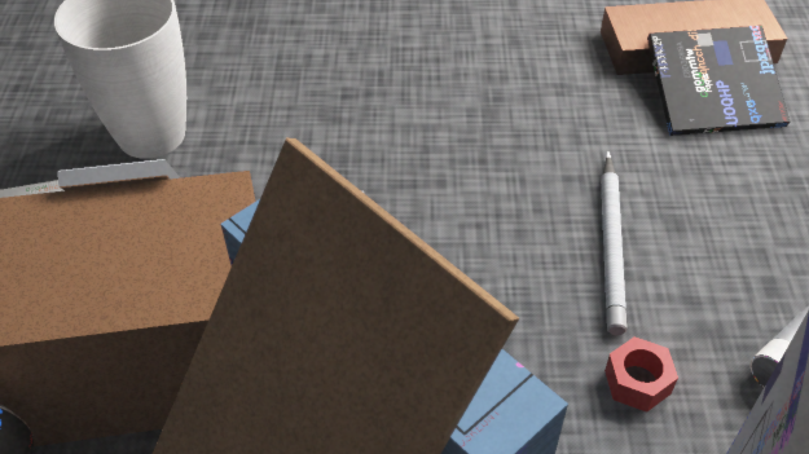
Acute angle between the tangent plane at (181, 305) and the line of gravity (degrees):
90
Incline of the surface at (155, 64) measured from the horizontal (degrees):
87
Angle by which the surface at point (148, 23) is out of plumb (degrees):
5
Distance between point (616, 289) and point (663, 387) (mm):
70
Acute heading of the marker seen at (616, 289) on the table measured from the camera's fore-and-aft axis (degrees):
7
